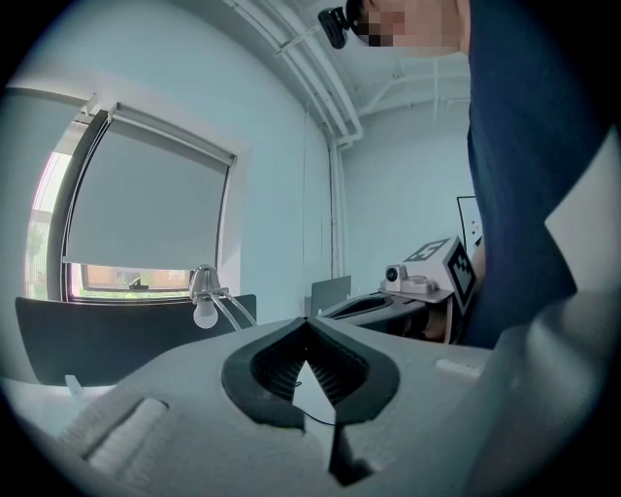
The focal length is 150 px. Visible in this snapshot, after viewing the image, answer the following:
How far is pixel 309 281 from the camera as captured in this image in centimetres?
110.8

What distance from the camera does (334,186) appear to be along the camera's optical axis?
5.371ft

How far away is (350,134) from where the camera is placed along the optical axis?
1.64 meters

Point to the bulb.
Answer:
(205, 313)

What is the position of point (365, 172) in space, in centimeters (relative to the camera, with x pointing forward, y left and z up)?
(168.8, -71.0, 94.4)

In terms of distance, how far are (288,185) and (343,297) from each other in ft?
3.62

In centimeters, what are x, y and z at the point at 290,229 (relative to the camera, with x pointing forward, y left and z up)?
(95.7, 12.7, 10.9)

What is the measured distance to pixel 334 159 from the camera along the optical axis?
5.515ft

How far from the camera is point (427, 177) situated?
1326 millimetres

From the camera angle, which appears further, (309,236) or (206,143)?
(309,236)

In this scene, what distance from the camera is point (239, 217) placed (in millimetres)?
651

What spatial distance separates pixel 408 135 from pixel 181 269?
262.1 centimetres

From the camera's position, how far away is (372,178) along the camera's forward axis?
1642 millimetres

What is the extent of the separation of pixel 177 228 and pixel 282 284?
0.63 meters

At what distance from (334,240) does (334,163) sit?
97.7 cm

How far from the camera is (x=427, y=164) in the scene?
4.354 feet

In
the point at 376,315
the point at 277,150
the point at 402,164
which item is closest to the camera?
the point at 376,315

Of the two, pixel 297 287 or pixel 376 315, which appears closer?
pixel 376 315
